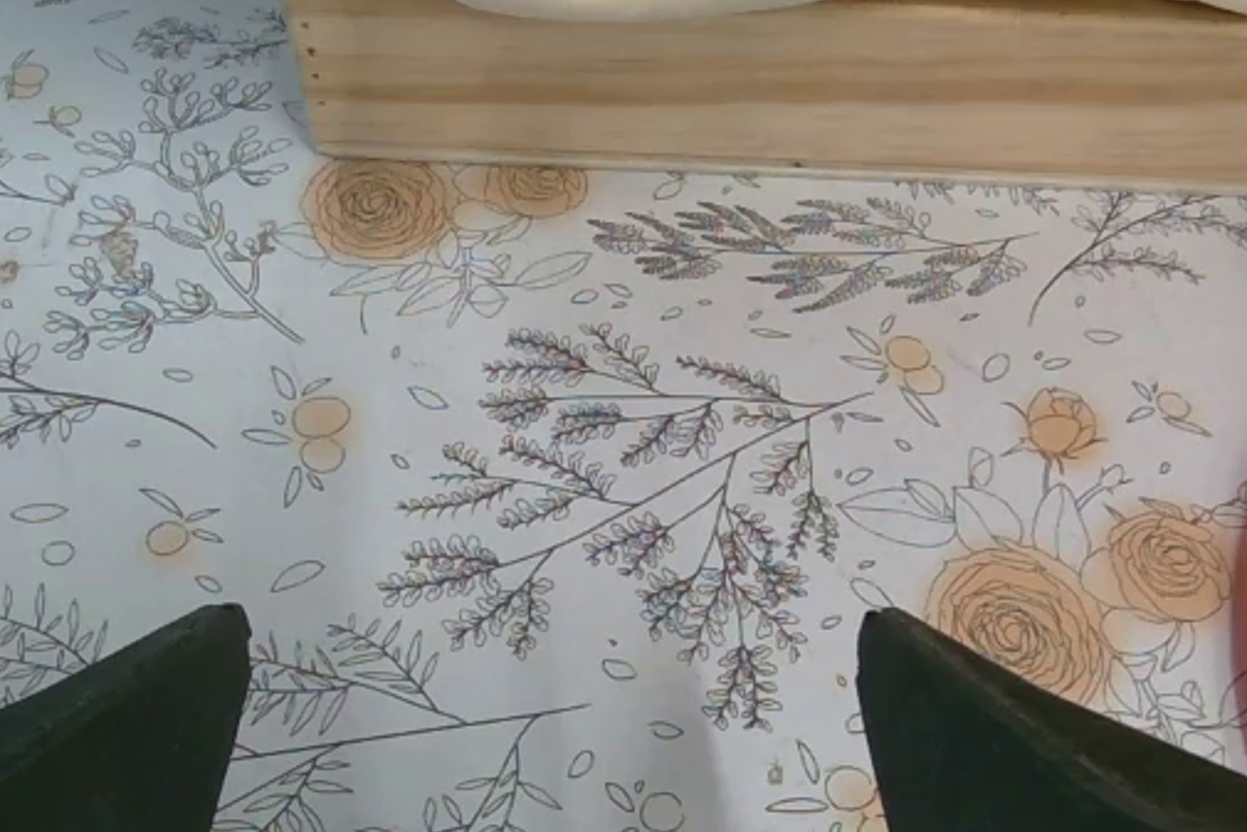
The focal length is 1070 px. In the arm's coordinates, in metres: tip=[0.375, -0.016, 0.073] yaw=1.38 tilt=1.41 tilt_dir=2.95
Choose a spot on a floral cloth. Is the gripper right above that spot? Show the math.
Floral cloth: at (16, 366)
Where the gripper would land: (542, 762)
Error right in the picture ~ -0.122 m
Error up in the picture ~ 0.088 m
Picture right, in the arm's axes = (cos(yaw), sin(yaw)) = (cos(1.38), sin(1.38)) = (0.190, 0.982)
Picture up, in the arm's axes = (-sin(yaw), cos(yaw)) = (-0.982, 0.190)
Move = error right * picture right + error up * picture up = -0.122 * (0.190, 0.982) + 0.088 * (-0.982, 0.190) = (-0.110, -0.103) m
Target = tip + move = (0.375, -0.016) + (-0.110, -0.103) = (0.265, -0.119) m
Distance to move = sqrt((-0.110)**2 + (-0.103)**2) = 0.151 m
Lined up (within 0.02 m)? 0.151 >= 0.02, so no
